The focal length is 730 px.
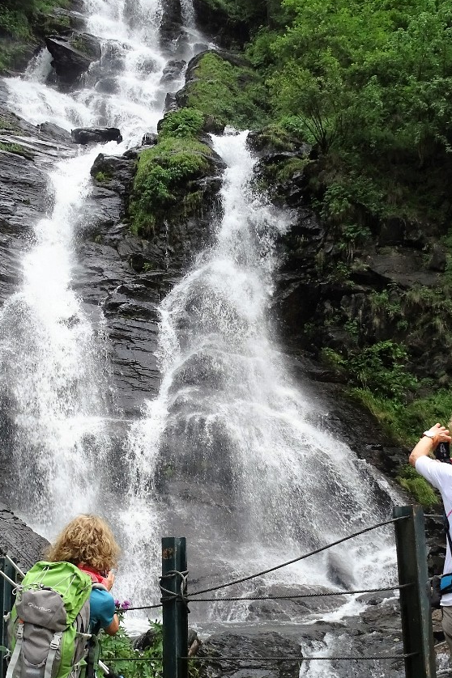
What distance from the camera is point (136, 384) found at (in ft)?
47.6

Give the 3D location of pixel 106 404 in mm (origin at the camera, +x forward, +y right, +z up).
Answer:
(13788, -2279, -1255)

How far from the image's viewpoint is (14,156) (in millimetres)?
21282

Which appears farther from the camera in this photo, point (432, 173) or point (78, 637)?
point (432, 173)

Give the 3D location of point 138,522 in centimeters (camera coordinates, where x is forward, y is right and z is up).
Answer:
(1116, -136, -287)

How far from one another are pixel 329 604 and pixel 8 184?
1472cm

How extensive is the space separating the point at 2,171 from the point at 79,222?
2.85 m

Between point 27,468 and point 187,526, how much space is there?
2974 millimetres

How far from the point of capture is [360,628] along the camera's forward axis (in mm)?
8598

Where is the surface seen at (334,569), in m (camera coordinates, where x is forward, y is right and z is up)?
(10.55, 1.61, -3.44)

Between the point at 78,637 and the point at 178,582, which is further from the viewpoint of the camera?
the point at 178,582

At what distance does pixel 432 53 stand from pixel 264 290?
6.53m

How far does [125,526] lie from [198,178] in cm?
1150

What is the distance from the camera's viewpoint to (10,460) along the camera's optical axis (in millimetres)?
12144

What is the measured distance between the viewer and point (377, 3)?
805 inches

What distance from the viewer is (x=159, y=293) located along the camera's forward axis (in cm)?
1759

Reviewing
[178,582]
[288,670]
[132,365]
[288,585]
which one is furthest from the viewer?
[132,365]

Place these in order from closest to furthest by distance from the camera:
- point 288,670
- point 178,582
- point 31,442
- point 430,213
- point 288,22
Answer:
point 178,582
point 288,670
point 31,442
point 430,213
point 288,22

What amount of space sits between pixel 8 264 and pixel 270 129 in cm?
944

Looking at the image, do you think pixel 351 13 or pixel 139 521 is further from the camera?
pixel 351 13

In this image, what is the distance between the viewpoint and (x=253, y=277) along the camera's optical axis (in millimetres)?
18492

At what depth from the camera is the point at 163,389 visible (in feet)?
47.6

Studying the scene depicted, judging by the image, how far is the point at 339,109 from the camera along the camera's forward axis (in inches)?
719
